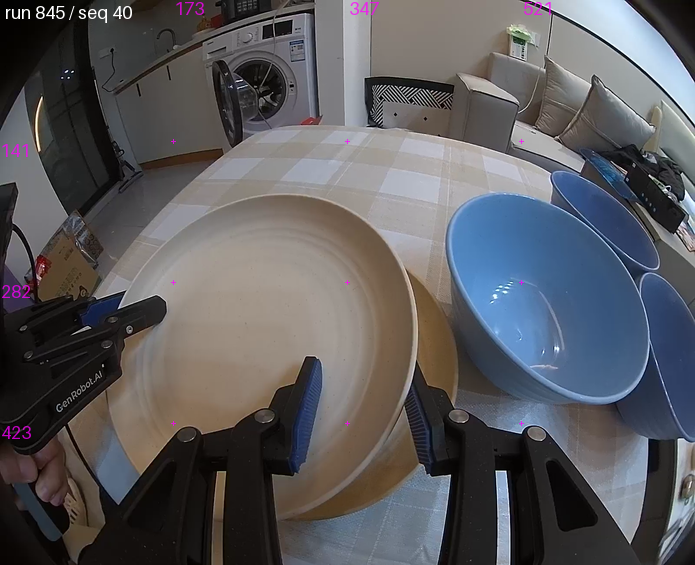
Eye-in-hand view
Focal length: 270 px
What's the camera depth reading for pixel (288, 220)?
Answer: Pixel (288, 220) appears at a camera distance of 174 millimeters.
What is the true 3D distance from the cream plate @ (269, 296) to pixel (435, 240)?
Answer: The distance of the cream plate @ (269, 296) from pixel (435, 240) is about 184 millimeters.
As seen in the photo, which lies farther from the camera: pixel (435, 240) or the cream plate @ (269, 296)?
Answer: As for pixel (435, 240) and the cream plate @ (269, 296), the farther away is pixel (435, 240).
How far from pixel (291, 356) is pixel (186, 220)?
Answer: The direct distance between pixel (186, 220) and pixel (291, 356) works out to 299 millimeters.
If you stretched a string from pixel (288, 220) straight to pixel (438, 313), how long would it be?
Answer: Measured point to point, pixel (288, 220) and pixel (438, 313) are 119 millimeters apart.
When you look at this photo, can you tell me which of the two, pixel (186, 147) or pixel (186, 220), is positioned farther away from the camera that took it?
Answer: Comparing how far pixel (186, 147) and pixel (186, 220) are from the camera, the farther is pixel (186, 147).
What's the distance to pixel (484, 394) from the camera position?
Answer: The z-distance from the camera to pixel (484, 394) is 173 millimeters.
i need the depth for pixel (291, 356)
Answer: Looking through the camera, pixel (291, 356) is about 136 millimeters away.
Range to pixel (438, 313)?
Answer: From where the picture was taken, pixel (438, 313) is about 165 millimeters away.
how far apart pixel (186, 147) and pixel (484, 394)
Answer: The distance of pixel (186, 147) from pixel (484, 394) is about 2134 millimeters.
